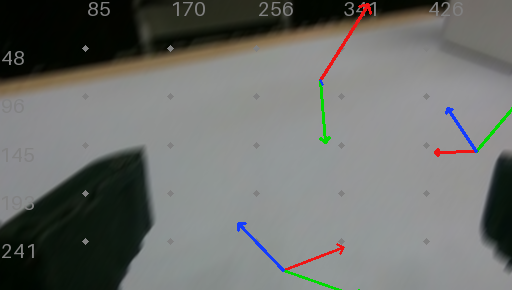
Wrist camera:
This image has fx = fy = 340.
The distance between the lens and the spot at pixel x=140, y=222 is 0.083 m.
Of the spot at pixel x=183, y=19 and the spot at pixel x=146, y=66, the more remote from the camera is the spot at pixel x=183, y=19.
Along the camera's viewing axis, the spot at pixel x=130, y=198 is 0.080 m out.
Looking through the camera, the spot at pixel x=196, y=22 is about 1.768 m away.
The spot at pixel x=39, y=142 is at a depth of 0.301 m.
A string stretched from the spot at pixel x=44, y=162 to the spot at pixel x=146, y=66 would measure 0.227 m.
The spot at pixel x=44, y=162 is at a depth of 0.277 m.
